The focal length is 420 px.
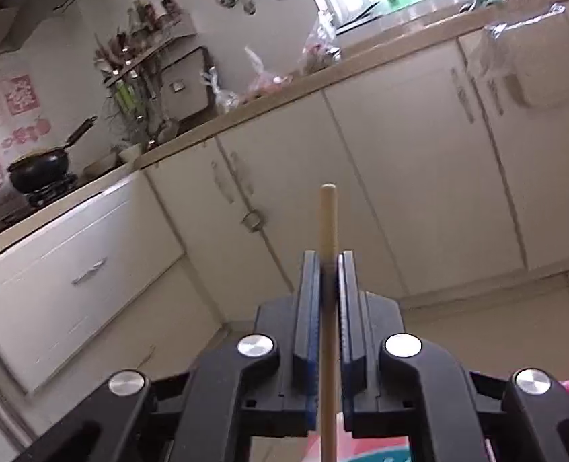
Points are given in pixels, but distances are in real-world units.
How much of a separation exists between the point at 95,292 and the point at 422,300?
973 millimetres

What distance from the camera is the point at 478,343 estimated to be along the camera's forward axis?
0.982 meters

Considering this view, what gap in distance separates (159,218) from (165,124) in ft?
1.611

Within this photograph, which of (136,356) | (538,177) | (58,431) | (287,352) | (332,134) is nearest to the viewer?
(58,431)

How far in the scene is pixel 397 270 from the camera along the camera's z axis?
1.186 meters

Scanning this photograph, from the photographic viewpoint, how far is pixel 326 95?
101.2 centimetres

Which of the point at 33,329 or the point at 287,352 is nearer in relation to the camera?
the point at 287,352

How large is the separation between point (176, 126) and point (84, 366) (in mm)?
1009

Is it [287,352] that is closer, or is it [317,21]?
[287,352]

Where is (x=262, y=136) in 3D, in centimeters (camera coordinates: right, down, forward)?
(-6.3, -26.3, 113.8)

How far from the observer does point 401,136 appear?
0.983m

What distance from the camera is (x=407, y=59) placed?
2.917 ft

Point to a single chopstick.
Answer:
(328,225)

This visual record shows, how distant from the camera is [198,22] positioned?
159.0 cm

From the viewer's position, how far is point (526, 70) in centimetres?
67.7

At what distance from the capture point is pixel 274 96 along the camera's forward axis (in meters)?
1.071

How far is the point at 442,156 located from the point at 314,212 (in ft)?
1.313

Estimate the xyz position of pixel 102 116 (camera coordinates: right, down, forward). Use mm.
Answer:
(-909, -526, 1846)
